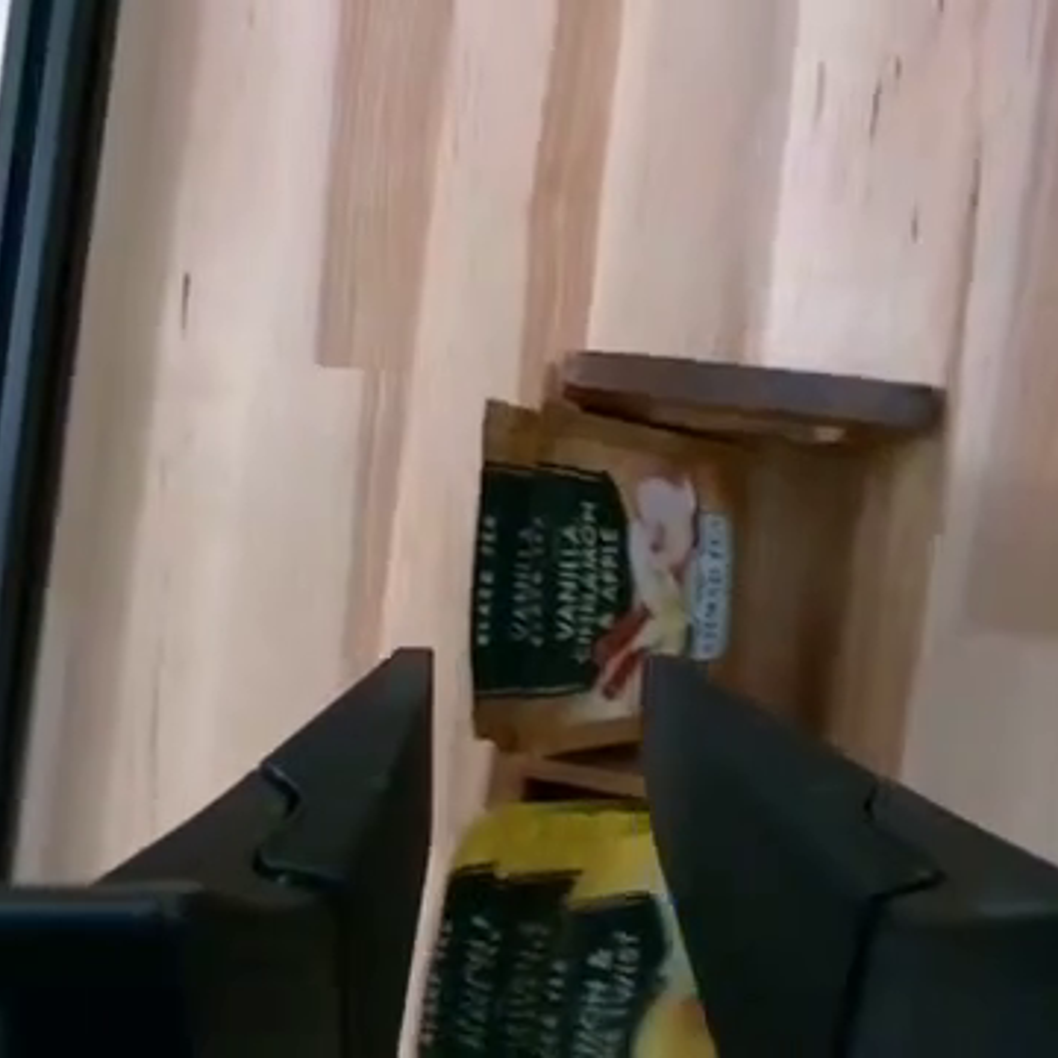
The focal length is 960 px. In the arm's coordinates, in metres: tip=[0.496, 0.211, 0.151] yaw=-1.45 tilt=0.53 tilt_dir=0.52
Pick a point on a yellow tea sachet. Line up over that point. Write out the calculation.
Yellow tea sachet: at (577, 941)
Where the gripper would land: (612, 687)
Gap right in the picture: about -0.007 m
Gap up in the picture: about -0.048 m
Picture right, in the arm's axes = (cos(yaw), sin(yaw)) = (cos(-1.45), sin(-1.45)) = (0.121, -0.993)
Picture up, in the arm's axes = (-sin(yaw), cos(yaw)) = (0.993, 0.121)
Move = gap right * picture right + gap up * picture up = -0.007 * (0.121, -0.993) + (-0.048) * (0.993, 0.121) = (-0.049, 0.001) m
New position = tip + move = (0.496, 0.211) + (-0.049, 0.001) = (0.447, 0.212) m
Length of the move = sqrt((-0.049)^2 + 0.001^2) = 0.049 m
Lined up before the move (within 0.02 m)? 0.049 >= 0.02, so no
